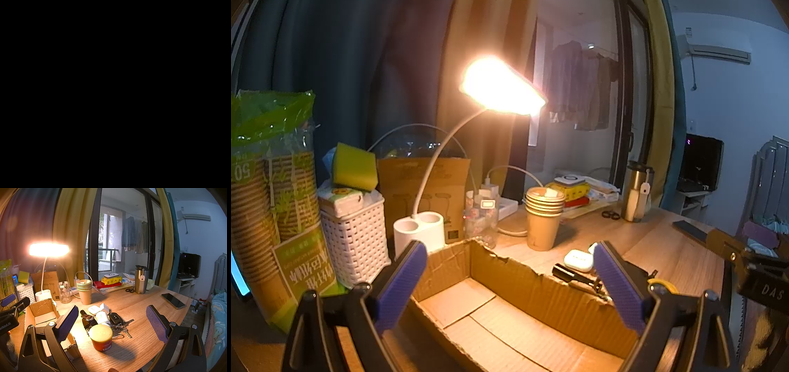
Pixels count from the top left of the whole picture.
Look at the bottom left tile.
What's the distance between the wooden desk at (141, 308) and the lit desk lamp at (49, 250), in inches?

17.8

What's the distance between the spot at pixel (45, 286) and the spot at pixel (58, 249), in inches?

9.5

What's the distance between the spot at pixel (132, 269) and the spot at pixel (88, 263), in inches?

76.3

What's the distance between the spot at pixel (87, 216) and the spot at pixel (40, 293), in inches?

21.5

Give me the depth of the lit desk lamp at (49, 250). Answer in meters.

0.233

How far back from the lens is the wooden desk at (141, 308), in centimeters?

37.5

